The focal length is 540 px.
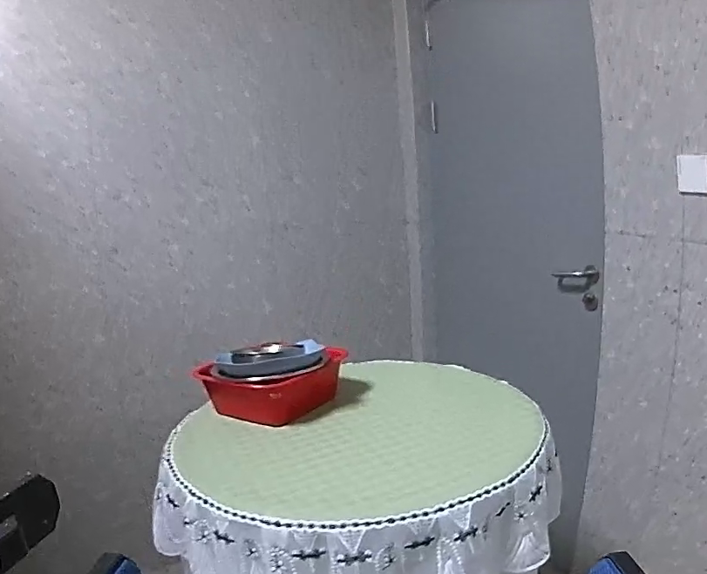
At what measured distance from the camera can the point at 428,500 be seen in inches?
22.90

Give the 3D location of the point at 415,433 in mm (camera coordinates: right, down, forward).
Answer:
(94, 219, 766)

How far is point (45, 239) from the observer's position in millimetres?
1561

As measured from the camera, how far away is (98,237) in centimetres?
165.0

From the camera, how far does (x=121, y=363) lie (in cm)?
170.7

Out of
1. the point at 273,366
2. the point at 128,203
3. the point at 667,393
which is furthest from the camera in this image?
the point at 128,203

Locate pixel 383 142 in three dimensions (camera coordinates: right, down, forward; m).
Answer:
(0.121, -0.616, 2.160)

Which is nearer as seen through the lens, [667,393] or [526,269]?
[667,393]

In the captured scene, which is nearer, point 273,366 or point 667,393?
point 273,366

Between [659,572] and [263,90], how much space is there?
209.4 centimetres

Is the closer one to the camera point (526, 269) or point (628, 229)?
point (628, 229)

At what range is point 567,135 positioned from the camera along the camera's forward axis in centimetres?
146.9

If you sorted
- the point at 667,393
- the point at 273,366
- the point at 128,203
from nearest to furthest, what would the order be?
the point at 273,366 < the point at 667,393 < the point at 128,203

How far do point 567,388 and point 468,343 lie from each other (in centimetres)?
55.5

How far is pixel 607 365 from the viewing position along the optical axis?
1363mm

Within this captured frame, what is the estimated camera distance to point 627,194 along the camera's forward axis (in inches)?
49.83

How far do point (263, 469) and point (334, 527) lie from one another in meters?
0.19

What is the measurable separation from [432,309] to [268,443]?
1.58 m

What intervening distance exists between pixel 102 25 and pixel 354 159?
112.5 cm

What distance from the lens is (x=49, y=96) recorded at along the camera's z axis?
1524 millimetres

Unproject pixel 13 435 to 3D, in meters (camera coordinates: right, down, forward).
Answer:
(-1.204, 0.452, 1.514)

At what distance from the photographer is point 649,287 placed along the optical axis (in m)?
1.22

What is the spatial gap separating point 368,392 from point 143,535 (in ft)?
4.55
